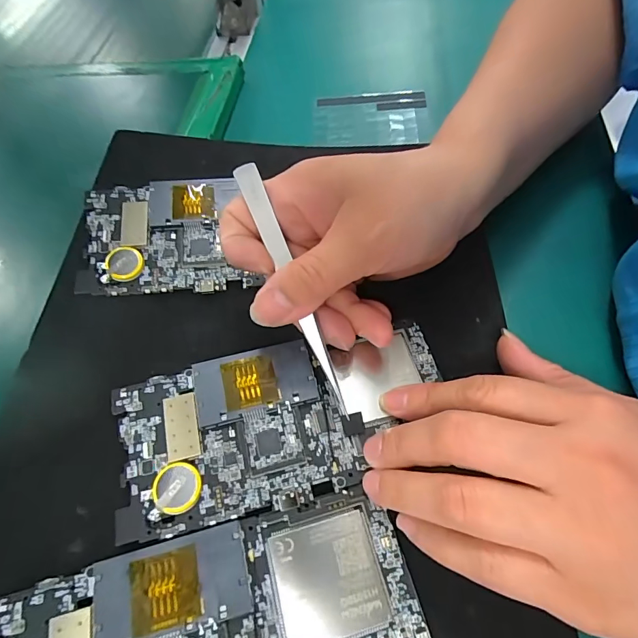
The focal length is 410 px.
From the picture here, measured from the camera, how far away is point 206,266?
23.8 cm

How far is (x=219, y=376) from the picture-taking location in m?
0.20

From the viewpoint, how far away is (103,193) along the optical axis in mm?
250

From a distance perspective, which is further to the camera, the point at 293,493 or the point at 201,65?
the point at 201,65

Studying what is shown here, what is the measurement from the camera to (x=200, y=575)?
160 millimetres

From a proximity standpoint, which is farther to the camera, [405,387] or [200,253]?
[200,253]

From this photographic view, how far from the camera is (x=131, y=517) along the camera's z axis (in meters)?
0.17

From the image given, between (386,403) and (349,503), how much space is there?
0.152 feet

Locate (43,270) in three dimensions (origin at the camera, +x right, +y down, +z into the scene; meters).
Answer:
(-0.450, -0.080, 0.669)

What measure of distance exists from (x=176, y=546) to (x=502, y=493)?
12.7 cm

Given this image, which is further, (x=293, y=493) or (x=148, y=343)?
(x=148, y=343)

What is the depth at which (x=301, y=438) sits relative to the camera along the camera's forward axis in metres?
0.19

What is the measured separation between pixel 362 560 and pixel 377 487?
0.03 m

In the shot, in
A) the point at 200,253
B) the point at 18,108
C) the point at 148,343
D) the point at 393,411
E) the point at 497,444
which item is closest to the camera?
the point at 497,444

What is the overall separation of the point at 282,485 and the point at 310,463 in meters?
0.01

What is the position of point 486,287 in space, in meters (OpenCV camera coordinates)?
(0.095, -0.018, 0.231)

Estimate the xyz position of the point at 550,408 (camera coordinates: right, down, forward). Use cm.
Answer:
(8.3, 3.2, 14.7)

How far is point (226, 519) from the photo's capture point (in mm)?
172

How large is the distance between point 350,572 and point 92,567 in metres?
0.10

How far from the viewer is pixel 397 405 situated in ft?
0.62

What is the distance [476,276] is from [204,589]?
20.2 centimetres

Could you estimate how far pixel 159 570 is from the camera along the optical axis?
0.16 metres

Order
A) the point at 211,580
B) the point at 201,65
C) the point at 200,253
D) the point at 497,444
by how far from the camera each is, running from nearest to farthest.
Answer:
the point at 497,444
the point at 211,580
the point at 200,253
the point at 201,65
